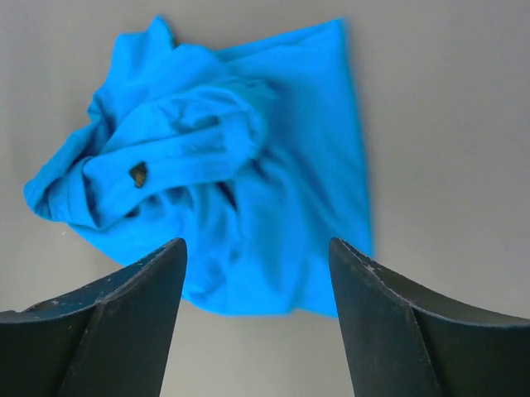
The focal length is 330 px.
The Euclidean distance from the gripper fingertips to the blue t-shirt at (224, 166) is 88 millimeters.
